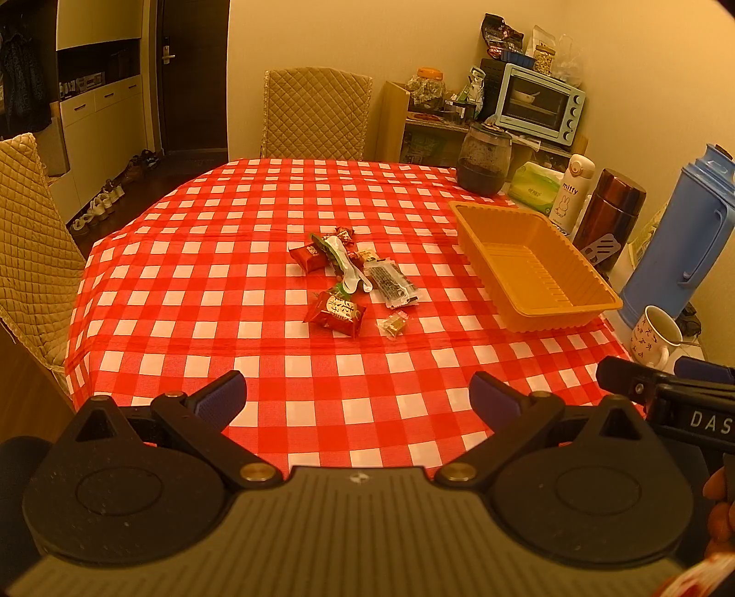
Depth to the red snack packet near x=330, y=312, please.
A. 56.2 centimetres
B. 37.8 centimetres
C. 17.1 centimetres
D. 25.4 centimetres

B.

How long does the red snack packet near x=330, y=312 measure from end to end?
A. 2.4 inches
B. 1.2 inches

A.

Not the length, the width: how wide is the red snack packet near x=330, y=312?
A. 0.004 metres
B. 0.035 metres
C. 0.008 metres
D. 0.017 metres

B.

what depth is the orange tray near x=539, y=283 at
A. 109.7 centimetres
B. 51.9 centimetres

B.

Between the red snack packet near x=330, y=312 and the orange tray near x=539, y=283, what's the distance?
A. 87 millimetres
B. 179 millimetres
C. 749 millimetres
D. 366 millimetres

D.

